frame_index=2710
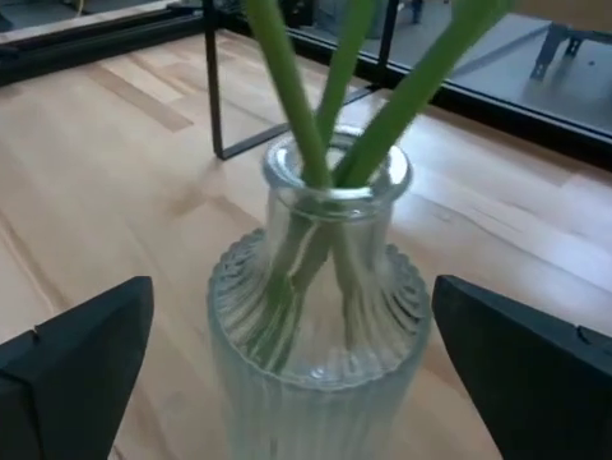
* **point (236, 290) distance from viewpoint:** 10 cm
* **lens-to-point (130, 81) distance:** 40 cm
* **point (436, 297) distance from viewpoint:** 11 cm
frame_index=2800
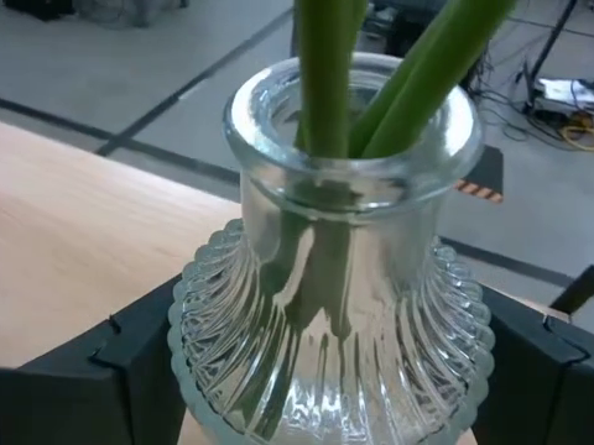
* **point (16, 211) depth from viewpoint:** 20 cm
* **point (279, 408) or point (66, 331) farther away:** point (66, 331)
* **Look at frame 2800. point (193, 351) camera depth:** 7 cm
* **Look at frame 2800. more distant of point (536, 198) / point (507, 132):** point (507, 132)
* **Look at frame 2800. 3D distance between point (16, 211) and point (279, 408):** 19 cm
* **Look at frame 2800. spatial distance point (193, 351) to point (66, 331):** 11 cm
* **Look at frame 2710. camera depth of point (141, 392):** 17 cm
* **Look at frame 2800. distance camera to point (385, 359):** 7 cm
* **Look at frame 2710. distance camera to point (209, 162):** 30 cm
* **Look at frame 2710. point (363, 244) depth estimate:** 8 cm
